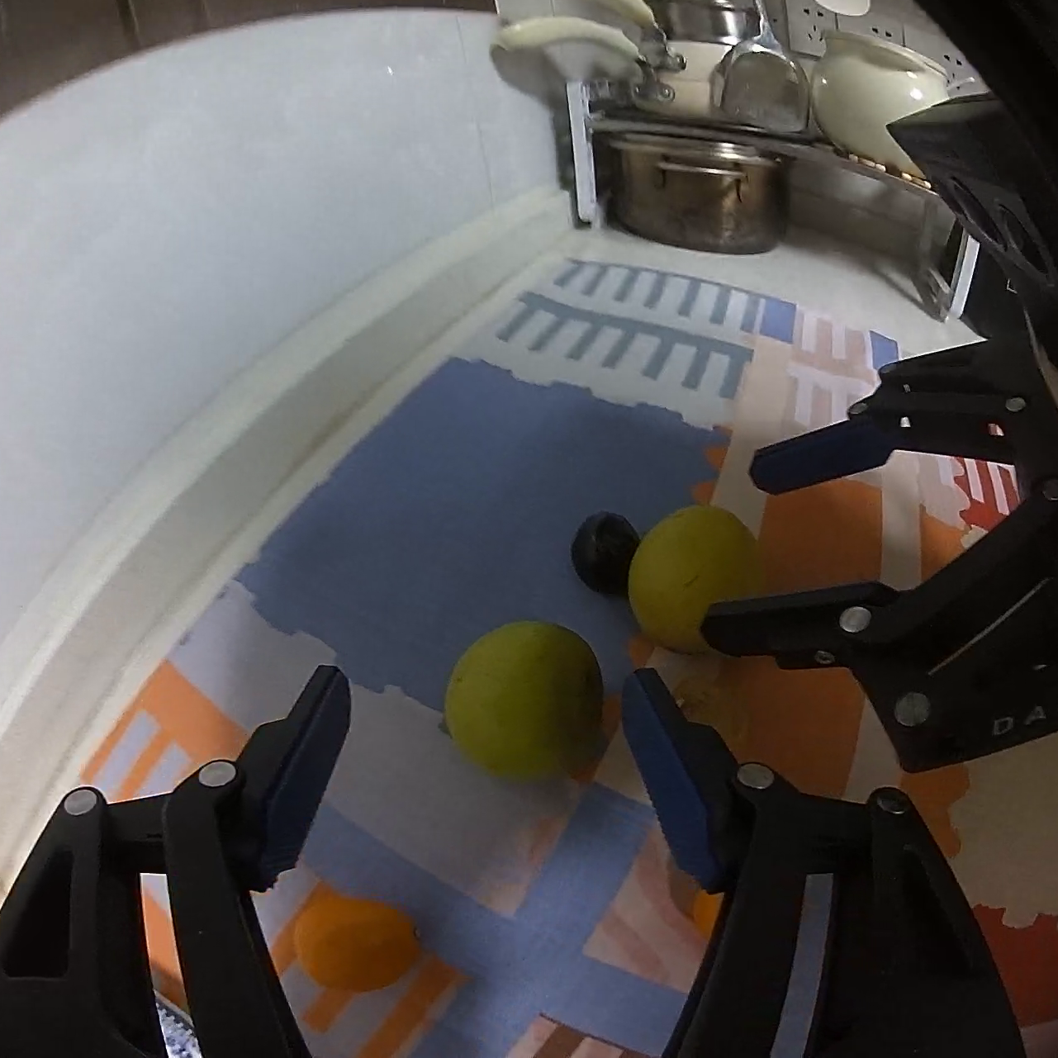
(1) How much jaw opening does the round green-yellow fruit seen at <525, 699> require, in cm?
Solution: 4.6 centimeters
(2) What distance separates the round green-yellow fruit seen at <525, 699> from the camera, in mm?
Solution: 128 millimeters
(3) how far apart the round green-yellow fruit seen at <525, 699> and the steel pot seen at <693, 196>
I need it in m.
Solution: 0.446 meters
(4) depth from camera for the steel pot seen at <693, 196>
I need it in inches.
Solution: 13.5 inches
